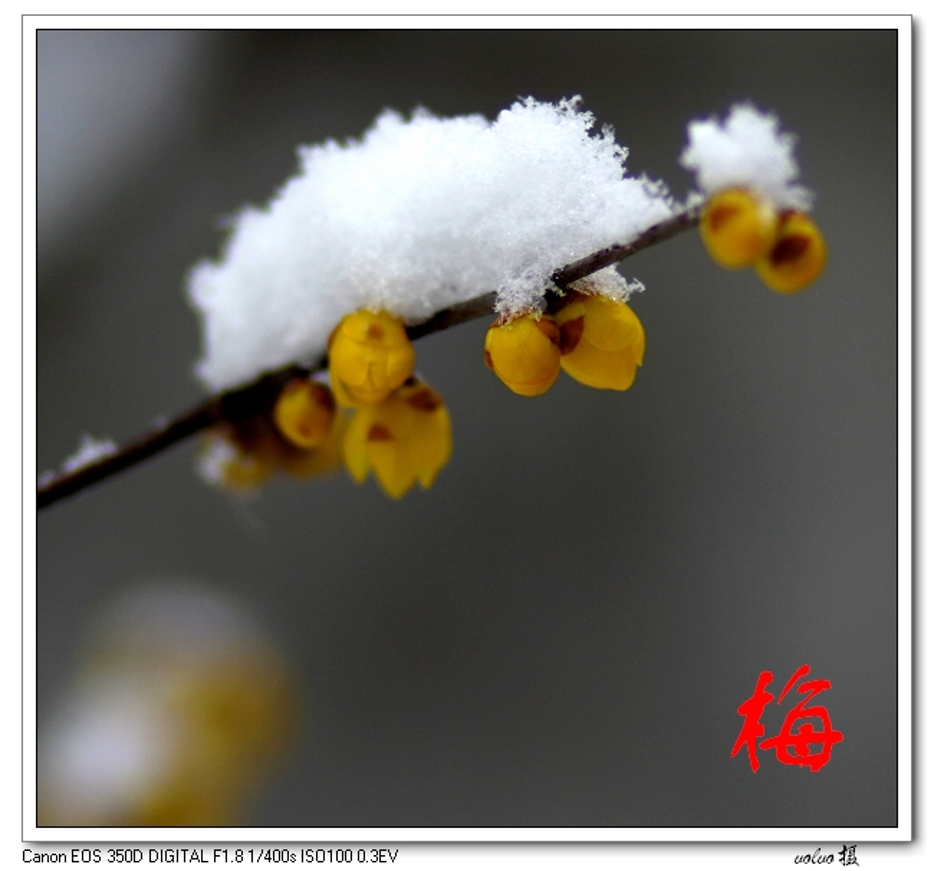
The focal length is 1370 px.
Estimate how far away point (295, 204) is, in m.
0.166
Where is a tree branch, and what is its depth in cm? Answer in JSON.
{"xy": [272, 381], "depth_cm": 16.3}
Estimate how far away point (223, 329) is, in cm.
17.8
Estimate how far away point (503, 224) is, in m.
0.146
